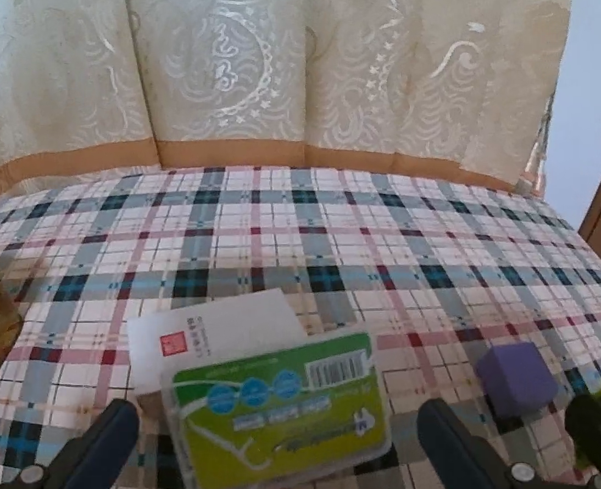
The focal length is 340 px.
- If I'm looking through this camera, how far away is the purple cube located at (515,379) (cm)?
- 13.9 cm
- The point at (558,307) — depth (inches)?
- 8.8 in
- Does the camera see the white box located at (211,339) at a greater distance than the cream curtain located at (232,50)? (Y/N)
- N
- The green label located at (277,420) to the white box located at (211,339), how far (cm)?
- 4.9 cm
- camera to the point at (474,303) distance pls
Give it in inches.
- 8.3 in
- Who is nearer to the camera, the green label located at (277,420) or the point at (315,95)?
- the green label located at (277,420)
